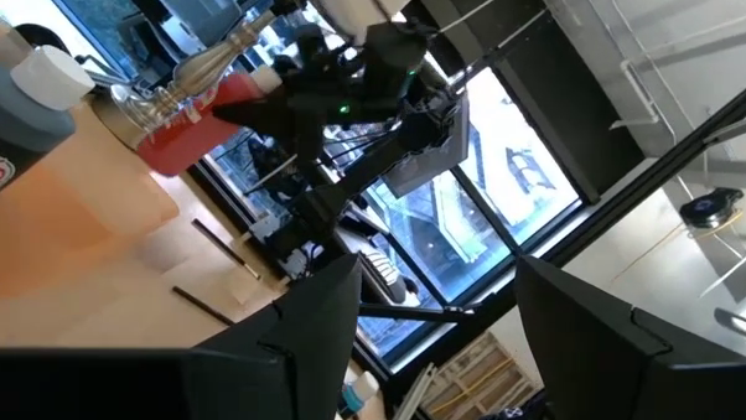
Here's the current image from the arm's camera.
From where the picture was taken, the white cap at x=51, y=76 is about 20.4 centimetres away.
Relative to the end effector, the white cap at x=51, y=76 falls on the left.
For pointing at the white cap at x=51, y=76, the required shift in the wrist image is up.
